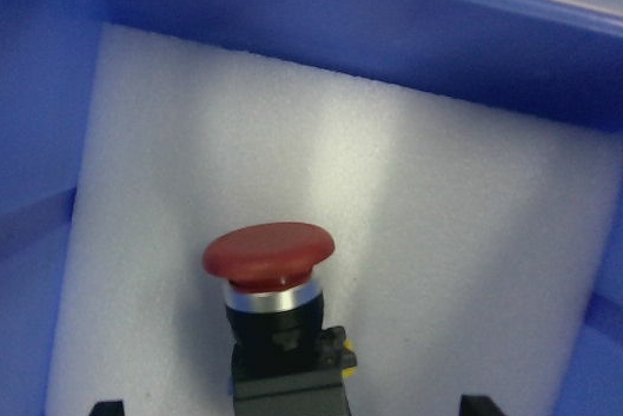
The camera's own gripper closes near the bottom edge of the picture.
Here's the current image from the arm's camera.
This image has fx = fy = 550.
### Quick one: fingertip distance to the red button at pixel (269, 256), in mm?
approx. 47 mm

